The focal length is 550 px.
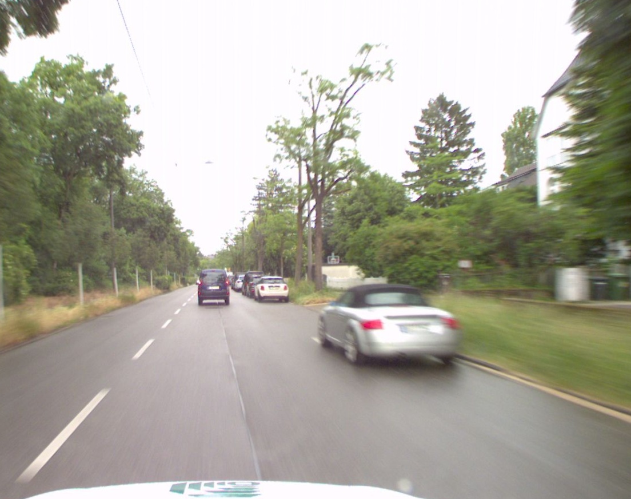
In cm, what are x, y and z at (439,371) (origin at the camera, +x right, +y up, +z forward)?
(179, -186, 900)

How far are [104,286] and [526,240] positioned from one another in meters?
40.8

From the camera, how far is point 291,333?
1401cm

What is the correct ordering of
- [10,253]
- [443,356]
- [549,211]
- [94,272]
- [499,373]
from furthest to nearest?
[94,272], [10,253], [549,211], [443,356], [499,373]

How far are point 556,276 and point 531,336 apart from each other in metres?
16.0

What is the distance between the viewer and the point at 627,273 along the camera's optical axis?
79.6ft

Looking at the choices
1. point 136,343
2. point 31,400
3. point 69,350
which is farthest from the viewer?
point 136,343

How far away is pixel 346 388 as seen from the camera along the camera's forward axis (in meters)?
7.40

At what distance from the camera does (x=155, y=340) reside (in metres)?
12.1

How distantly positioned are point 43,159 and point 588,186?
3871cm

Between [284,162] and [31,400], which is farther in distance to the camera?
[284,162]

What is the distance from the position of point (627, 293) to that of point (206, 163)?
17848 mm

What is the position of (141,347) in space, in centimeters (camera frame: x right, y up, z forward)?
(-368, -202, 1103)

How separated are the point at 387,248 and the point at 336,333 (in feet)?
59.6

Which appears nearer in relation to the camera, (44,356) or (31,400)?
(31,400)

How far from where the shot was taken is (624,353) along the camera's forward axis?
303 inches

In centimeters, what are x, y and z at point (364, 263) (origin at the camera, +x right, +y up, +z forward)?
(252, -85, 3375)

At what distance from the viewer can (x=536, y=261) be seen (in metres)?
24.3

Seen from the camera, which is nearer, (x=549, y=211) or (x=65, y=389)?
(x=65, y=389)

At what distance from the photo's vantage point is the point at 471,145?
222 feet

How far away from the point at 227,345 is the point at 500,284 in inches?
603

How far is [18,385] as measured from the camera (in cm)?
723

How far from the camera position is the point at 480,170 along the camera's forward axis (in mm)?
68831
